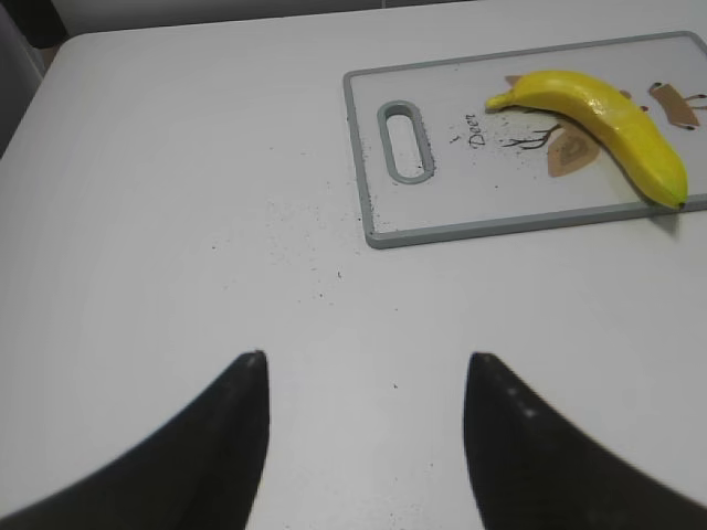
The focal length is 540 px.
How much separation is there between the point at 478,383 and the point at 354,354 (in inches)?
10.52

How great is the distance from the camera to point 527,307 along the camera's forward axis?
0.381 metres

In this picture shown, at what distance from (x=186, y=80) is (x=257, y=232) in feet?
0.766

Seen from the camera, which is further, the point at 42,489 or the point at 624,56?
the point at 624,56

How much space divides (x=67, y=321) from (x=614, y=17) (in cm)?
60.9

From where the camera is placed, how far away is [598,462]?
0.077m

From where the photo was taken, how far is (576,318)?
1.225 ft

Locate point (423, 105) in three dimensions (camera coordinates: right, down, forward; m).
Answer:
(0.066, -0.134, 0.514)

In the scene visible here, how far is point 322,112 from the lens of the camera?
0.527m

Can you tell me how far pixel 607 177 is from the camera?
0.442 meters

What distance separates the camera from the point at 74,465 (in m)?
0.335

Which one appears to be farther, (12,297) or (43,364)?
(12,297)

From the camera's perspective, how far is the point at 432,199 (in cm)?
44.1

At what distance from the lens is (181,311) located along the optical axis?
39.8cm

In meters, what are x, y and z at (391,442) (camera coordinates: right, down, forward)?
(0.023, 0.119, 0.331)

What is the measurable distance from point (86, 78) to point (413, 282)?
0.432 m

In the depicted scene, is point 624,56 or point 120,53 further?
point 120,53
